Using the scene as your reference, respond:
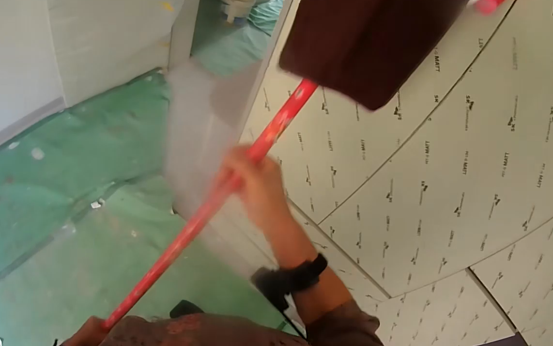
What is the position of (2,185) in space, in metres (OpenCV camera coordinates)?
(-1.543, 0.102, 1.160)

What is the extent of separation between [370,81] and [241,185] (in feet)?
0.788

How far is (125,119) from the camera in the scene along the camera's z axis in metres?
1.681

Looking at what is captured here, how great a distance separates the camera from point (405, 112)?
22.34 inches

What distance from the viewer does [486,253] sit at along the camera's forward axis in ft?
1.881

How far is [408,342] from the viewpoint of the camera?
3.106ft

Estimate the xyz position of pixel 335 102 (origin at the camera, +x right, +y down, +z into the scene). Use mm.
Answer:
(137, -157, 659)

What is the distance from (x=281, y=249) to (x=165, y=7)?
1661mm

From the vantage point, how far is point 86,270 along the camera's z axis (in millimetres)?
1195

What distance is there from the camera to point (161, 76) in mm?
2034

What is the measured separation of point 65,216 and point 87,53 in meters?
0.921

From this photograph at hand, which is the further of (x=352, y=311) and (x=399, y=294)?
(x=399, y=294)

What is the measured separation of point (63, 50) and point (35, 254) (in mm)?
1104

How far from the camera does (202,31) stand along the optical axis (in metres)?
2.408

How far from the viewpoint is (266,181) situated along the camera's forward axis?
0.387 metres

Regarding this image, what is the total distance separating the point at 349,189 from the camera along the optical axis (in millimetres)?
779

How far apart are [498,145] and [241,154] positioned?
481 mm

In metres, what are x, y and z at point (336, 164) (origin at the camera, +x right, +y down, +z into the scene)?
(0.155, -0.021, 0.756)

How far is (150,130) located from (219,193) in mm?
1518
